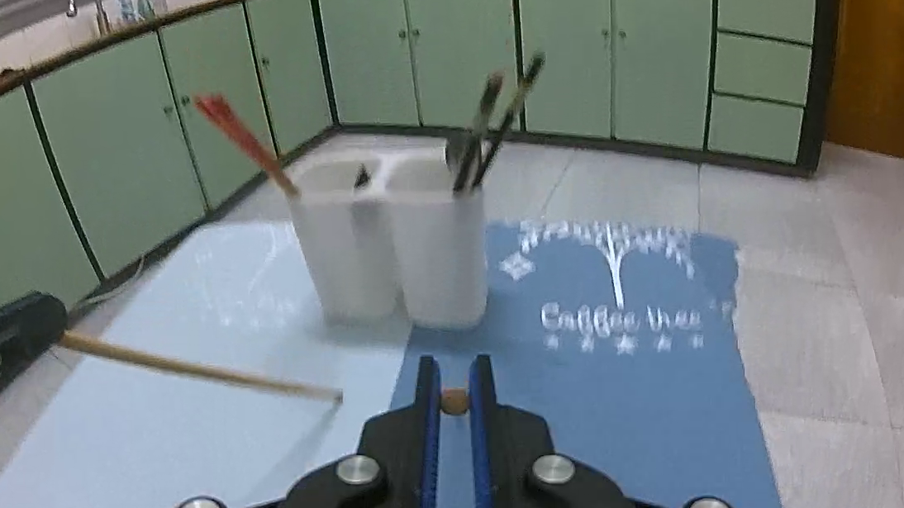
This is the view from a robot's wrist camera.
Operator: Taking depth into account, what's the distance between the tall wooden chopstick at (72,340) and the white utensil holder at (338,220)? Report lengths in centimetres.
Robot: 23.0cm
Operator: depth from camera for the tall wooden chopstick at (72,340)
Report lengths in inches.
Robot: 5.6in
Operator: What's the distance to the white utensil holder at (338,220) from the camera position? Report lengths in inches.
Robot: 14.1in
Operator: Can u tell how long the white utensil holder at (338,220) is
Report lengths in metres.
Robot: 0.135m
